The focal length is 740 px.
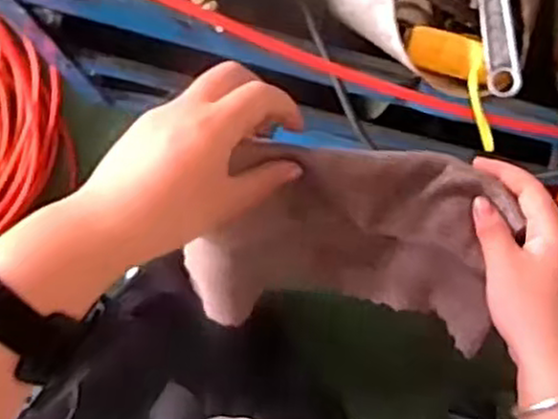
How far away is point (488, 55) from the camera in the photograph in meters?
0.634

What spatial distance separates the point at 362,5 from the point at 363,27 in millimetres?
19

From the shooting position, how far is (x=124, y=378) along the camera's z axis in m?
0.879

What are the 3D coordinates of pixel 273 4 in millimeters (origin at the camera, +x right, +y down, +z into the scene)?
(-4, -216, 793)

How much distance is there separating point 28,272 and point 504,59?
44.0cm

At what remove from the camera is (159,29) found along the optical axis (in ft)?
2.230

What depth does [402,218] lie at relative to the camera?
1.529ft

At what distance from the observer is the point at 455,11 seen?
0.672 metres

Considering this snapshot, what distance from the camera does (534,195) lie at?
43.6 centimetres

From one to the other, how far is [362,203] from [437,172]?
0.170 feet

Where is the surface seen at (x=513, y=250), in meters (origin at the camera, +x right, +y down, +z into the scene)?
(0.138, 0.024, 0.424)

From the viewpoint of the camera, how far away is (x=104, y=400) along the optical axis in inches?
33.99

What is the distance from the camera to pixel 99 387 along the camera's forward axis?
860 millimetres

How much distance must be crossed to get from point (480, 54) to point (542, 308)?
1.010 ft

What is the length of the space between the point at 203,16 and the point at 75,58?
32.9 centimetres

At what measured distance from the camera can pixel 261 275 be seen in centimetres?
48.4

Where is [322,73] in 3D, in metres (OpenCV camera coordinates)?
(0.040, -0.124, 0.679)

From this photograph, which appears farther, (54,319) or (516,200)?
(516,200)

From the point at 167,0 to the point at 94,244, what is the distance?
343mm
